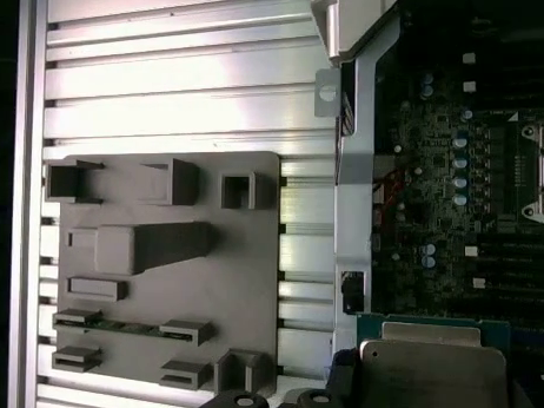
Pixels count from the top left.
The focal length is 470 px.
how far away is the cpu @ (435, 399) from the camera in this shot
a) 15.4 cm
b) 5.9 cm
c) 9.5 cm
a
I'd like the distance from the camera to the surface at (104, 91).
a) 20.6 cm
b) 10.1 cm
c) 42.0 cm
c
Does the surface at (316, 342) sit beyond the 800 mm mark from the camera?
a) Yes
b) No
b
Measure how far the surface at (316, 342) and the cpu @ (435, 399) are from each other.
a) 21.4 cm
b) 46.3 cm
a
